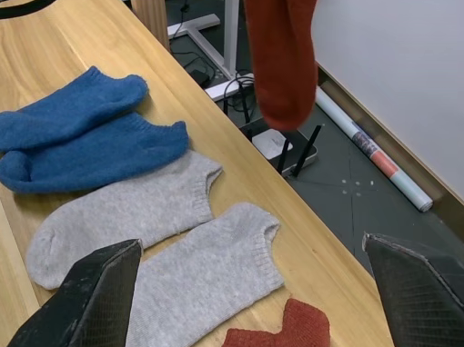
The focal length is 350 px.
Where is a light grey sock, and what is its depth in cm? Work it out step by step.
Location: (149, 207)
Edge pixels: (26, 261), (216, 176)
Apparent size = √((216 - 26)² + (261 - 176)²) = 208 px
Physical size ≈ 18.2 cm
Distance from the camera = focal length × physical size / apparent size = 350 × 18.2 / 208 = 30.6 cm
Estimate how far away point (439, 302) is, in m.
0.069
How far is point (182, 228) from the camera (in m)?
0.311
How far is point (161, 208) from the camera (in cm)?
32.1
